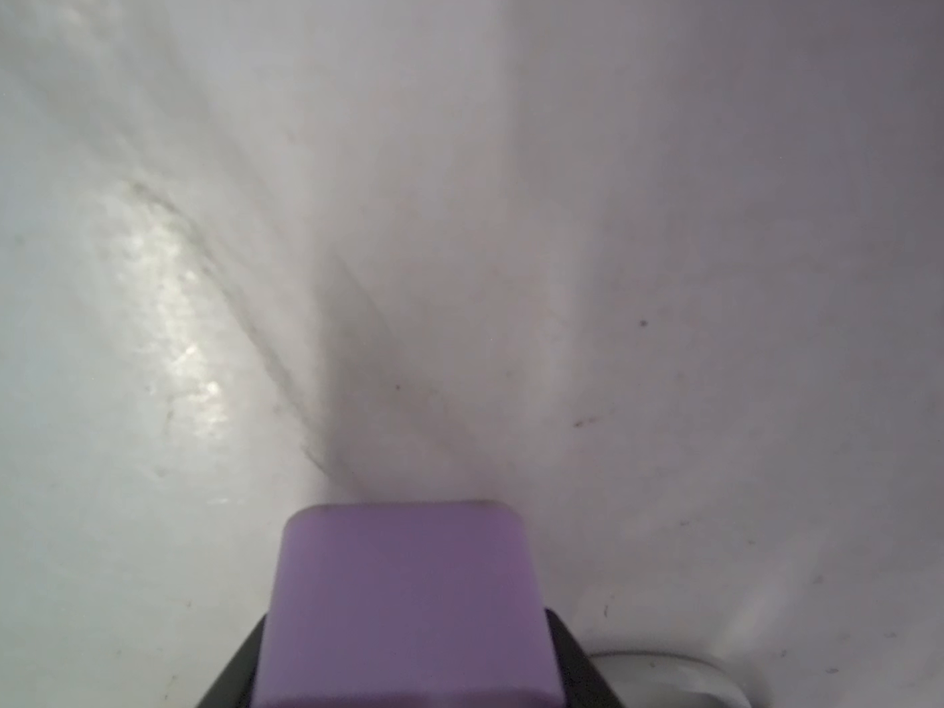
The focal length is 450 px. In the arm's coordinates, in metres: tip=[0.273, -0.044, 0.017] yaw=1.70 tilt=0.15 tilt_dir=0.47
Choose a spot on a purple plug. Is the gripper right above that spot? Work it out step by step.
Purple plug: pixel (397, 582)
Going straight down, the gripper lands at: (414, 611)
Gap right in the picture ≈ -0.003 m
Gap up in the picture ≈ 0.029 m
Picture right, in the arm's axes = (cos(yaw), sin(yaw)) = (cos(1.70), sin(1.70)) = (-0.129, 0.992)
Picture up, in the arm's axes = (-sin(yaw), cos(yaw)) = (-0.992, -0.129)
Move = gap right × picture right + gap up × picture up = -0.003 × (-0.129, 0.992) + 0.029 × (-0.992, -0.129) = (-0.028, -0.007) m
New position = tip + move = (0.273, -0.044) + (-0.028, -0.007) = (0.245, -0.051) m
Length of the move = √((-0.028)² + (-0.007)²) = 0.029 m
Lined up (within 0.02 m)? 0.029 ≥ 0.02, so no
